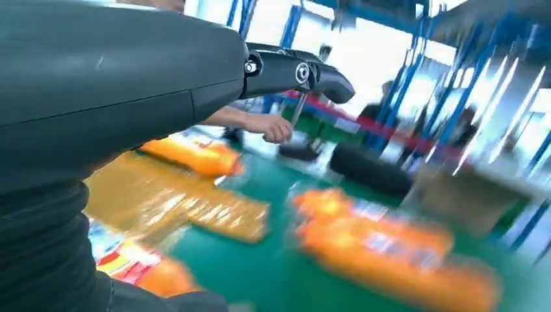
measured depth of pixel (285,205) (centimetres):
55.8
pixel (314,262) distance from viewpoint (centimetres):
42.1
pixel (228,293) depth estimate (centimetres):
31.7
